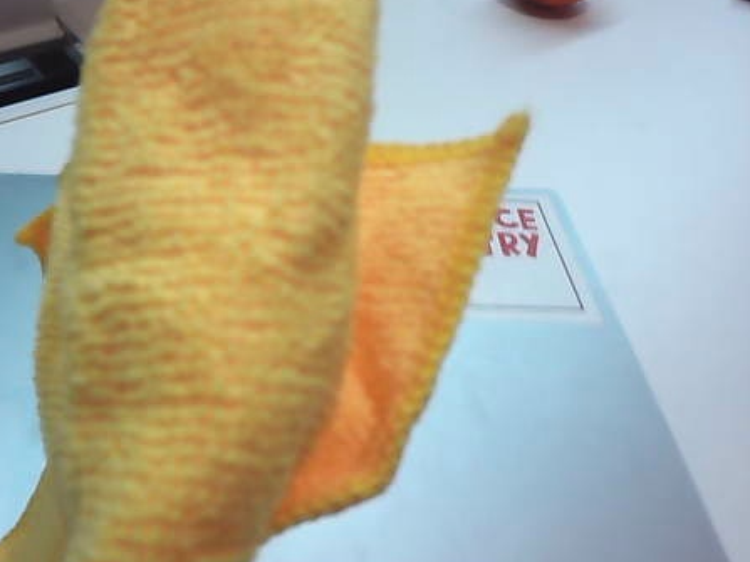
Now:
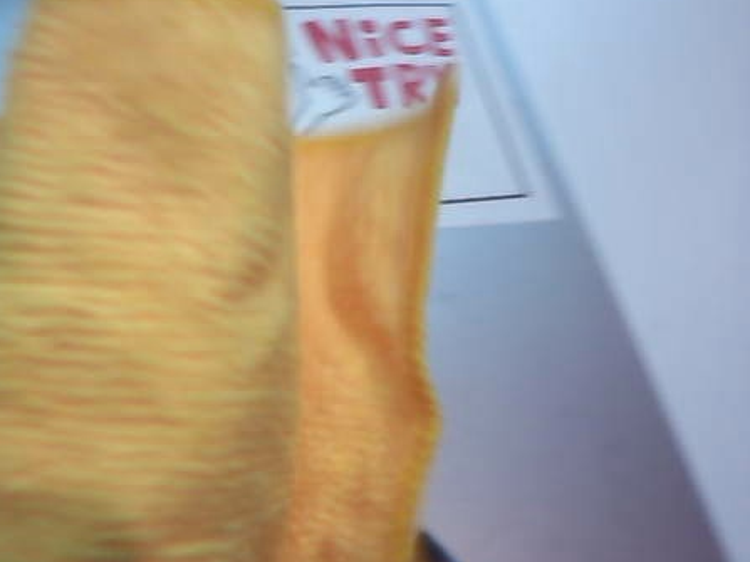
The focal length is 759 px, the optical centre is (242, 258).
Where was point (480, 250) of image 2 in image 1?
[545, 333]
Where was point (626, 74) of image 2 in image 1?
[667, 252]
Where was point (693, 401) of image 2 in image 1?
[699, 446]
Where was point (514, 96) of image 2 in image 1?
[575, 253]
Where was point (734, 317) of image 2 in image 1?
[735, 402]
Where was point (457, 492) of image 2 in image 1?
[520, 451]
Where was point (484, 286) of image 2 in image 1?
[546, 351]
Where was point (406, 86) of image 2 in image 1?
[504, 243]
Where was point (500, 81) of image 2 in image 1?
[566, 244]
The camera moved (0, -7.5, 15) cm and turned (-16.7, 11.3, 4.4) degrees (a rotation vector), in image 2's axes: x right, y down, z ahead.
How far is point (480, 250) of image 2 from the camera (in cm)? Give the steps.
Match in image 1: (545, 333)
Lens distortion: small
Corrected for the turn = (545, 333) rotated by (16.7, -11.3, -4.4) degrees = (381, 94)
Disparity in y = 94 - 250 = -156 px
Pixels from centre = 94 - 258 = -164 px
Depth = (focal length * move down - pixels from centre * move ahead) / disparity = (759 * (-7.5) - (-164) * 15) / (-156) = (-5692.5 - (-2460)) / (-156) = -3232.5 / (-156) = 20.7 cm
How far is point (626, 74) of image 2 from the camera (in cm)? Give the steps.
Match in image 1: (667, 252)
Lens distortion: small
Corrected for the turn = (667, 252) rotated by (16.7, -11.3, -4.4) degrees = (493, 7)
Disparity in x = 493 - 626 = -133 px
Pixels from centre = 493 - 242 = 251 px
Depth = (focal length * move right - pixels from centre * move ahead) / disparity = (759 * 0 - 251 * 15) / (-133) = (0 - 3765) / (-133) = -3765 / (-133) = 28.3 cm
